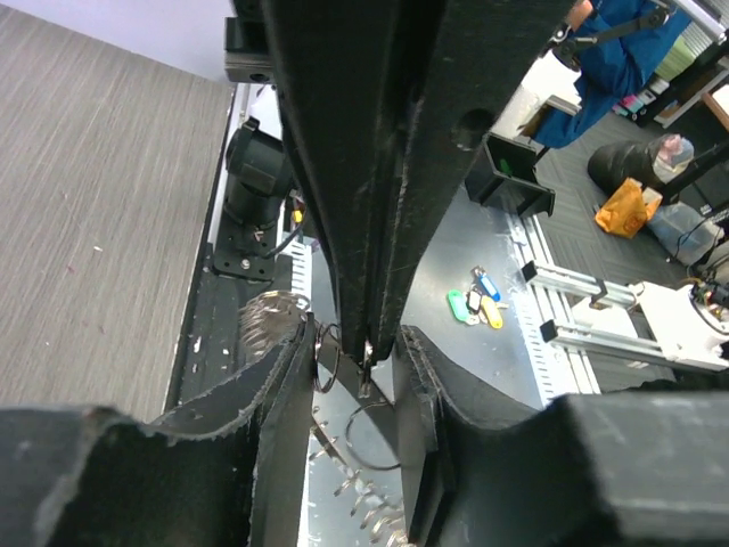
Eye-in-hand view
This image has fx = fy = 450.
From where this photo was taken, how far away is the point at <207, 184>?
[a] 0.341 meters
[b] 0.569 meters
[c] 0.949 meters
[b] 0.569 meters
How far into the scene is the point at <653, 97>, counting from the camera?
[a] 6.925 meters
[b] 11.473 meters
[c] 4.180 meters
[c] 4.180 meters
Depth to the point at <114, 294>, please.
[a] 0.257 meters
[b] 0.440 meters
[b] 0.440 meters
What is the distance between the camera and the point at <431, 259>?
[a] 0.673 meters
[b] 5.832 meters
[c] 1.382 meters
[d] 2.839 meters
[a] 0.673 meters
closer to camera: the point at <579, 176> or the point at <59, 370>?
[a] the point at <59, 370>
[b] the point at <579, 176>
[a] the point at <59, 370>
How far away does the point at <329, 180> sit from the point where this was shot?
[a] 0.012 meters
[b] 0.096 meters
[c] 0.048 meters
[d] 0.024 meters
[b] 0.096 meters
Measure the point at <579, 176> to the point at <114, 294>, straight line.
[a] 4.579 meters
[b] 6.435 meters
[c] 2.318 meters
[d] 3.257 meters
[d] 3.257 meters
